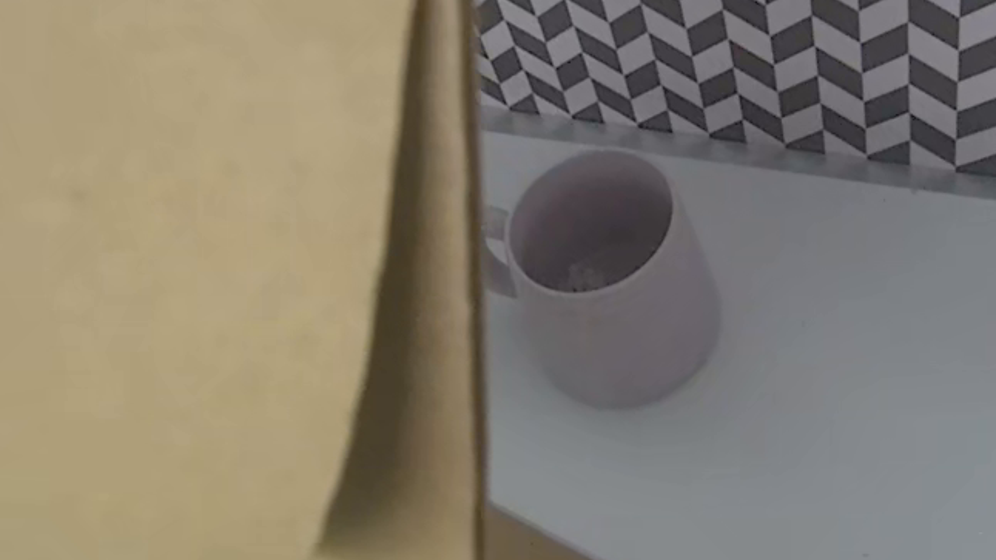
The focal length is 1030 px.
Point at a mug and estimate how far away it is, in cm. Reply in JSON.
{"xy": [603, 341], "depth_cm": 51.0}
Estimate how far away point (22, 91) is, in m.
0.09
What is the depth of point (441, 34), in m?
0.08
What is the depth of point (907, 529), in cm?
46.2
